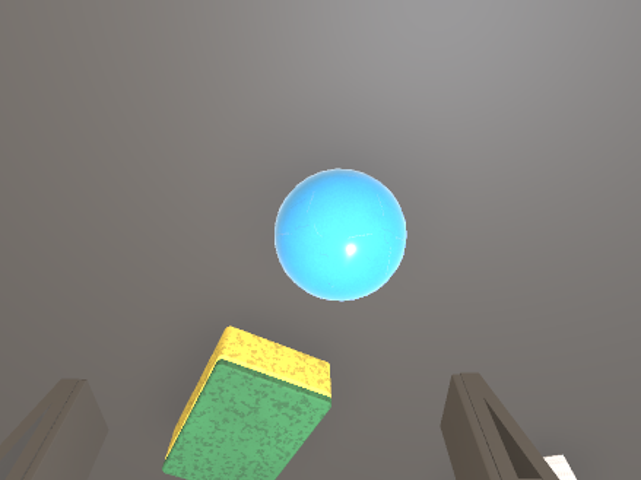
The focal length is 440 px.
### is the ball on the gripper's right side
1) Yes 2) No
1

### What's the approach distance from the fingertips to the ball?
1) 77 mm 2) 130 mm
1

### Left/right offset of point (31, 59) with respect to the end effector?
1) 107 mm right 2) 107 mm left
2

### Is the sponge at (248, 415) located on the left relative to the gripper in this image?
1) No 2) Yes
2

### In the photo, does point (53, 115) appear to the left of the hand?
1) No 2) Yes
2

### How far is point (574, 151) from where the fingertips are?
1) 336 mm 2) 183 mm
2

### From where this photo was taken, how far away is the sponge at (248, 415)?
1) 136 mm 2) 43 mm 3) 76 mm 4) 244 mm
4

